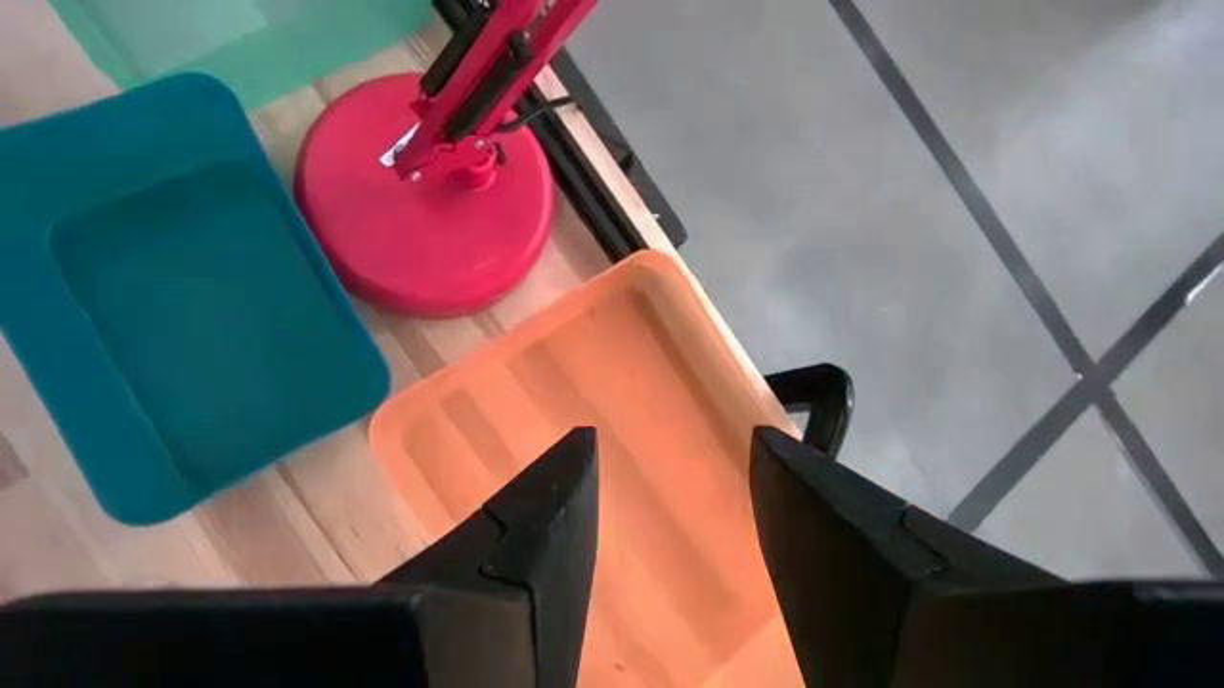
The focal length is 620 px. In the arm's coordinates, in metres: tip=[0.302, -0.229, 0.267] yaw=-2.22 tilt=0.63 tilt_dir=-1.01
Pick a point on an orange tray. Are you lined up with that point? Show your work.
Orange tray: pixel (655, 448)
Going straight down, the gripper lands at: (526, 477)
Offset right in the image ≈ 0.080 m
Offset up in the image ≈ 0.020 m
Image right, in the arm's axes = (cos(yaw), sin(yaw)) = (cos(-2.22), sin(-2.22)) = (-0.605, -0.797)
Image up, in the arm's axes = (-sin(yaw), cos(yaw)) = (0.797, -0.605)
Move = offset right × image right + offset up × image up = 0.080 × (-0.605, -0.797) + 0.020 × (0.797, -0.605) = (-0.032, -0.076) m
New position = tip + move = (0.302, -0.229) + (-0.032, -0.076) = (0.270, -0.305) m
Length of the move = √((-0.032)² + (-0.076)²) = 0.082 m
Lined up (within 0.02 m)? 0.082 ≥ 0.02, so no
